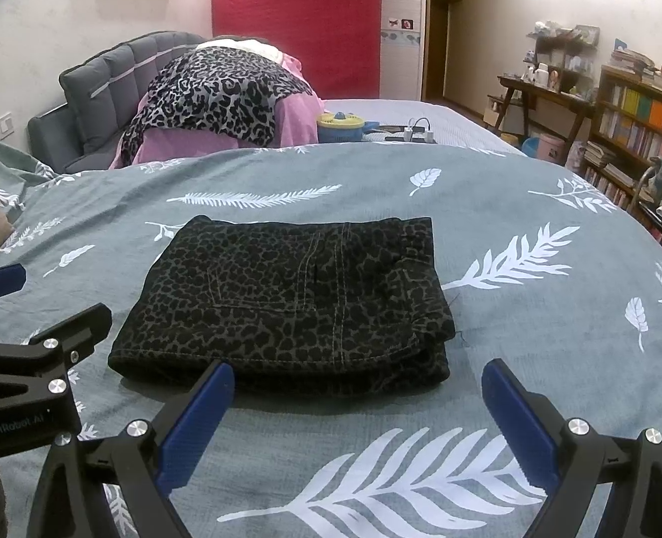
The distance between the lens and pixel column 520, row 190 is 47.9 cm.
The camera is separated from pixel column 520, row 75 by 247.9 cm.
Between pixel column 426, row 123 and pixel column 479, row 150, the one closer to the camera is pixel column 479, row 150.
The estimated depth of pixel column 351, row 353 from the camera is 20.3 cm.
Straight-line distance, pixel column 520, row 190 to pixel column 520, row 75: 337.0 cm.
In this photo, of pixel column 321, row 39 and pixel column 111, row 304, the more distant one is pixel column 321, row 39.
